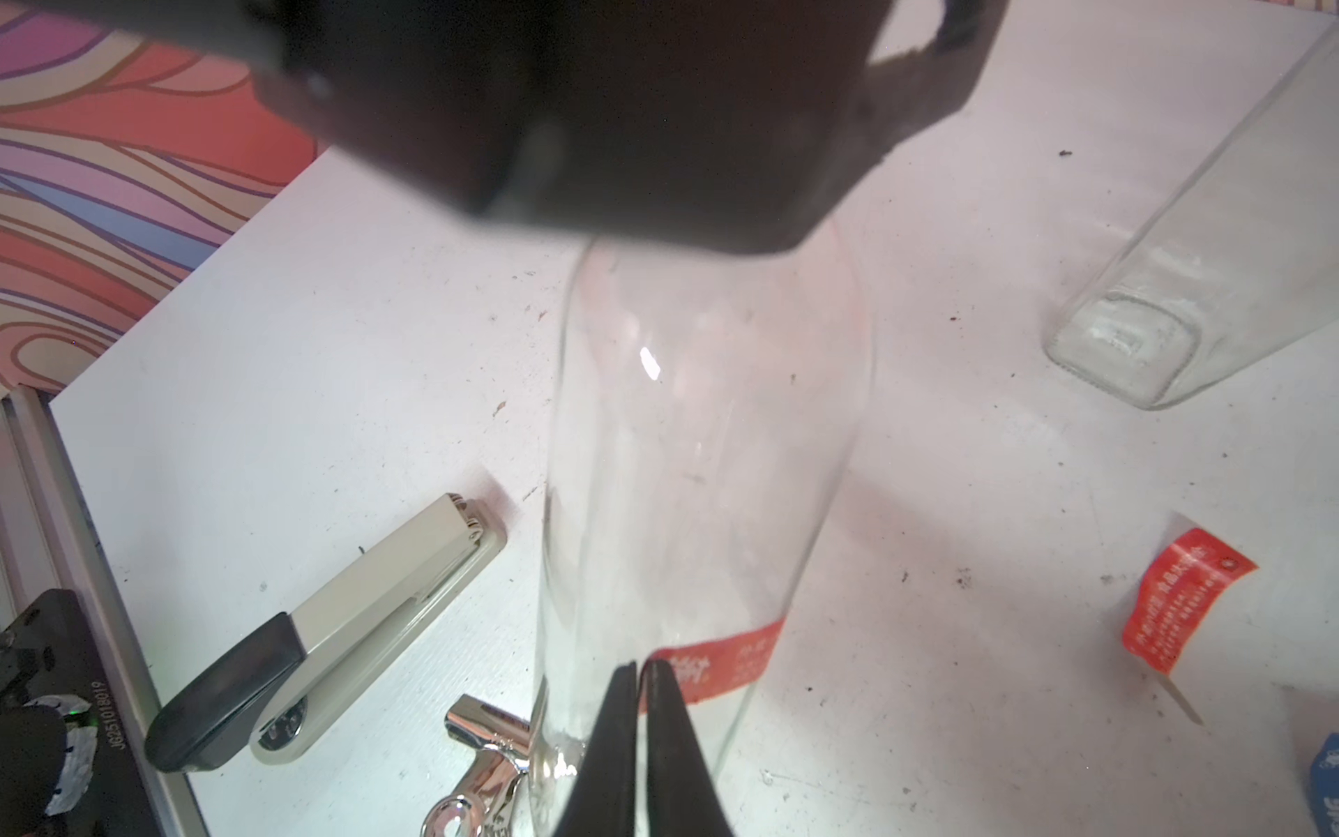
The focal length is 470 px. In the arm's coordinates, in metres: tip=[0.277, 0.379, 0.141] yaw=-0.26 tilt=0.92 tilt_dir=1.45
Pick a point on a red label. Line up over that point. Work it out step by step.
Red label: at (1197, 565)
Going straight down, the gripper lands at: (701, 668)
Offset right in the image: about 0.198 m
Offset up in the image: about 0.036 m
Image right, in the arm's axes = (cos(yaw), sin(yaw)) = (cos(-0.26), sin(-0.26)) = (0.966, -0.257)
Image up, in the arm's axes = (-sin(yaw), cos(yaw)) = (0.257, 0.966)
Move = offset right * image right + offset up * image up = 0.198 * (0.966, -0.257) + 0.036 * (0.257, 0.966) = (0.201, -0.016) m
Goal = tip + move = (0.277, 0.379) + (0.201, -0.016) = (0.478, 0.363) m
Length of the move = sqrt(0.201^2 + (-0.016)^2) = 0.202 m
Lined up already (within 0.02 m)? 0.202 >= 0.02, so no
